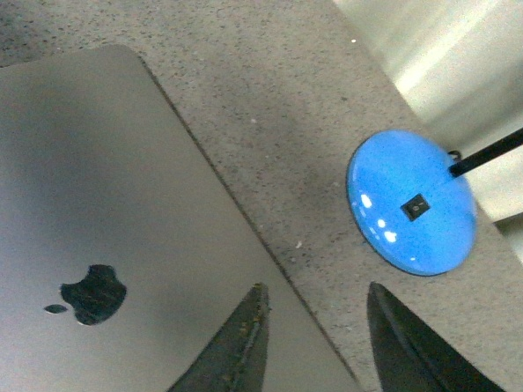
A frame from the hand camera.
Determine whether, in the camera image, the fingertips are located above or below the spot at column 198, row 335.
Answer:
above
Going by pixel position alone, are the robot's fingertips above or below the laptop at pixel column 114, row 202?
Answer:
below
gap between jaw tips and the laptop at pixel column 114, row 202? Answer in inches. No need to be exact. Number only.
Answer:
7
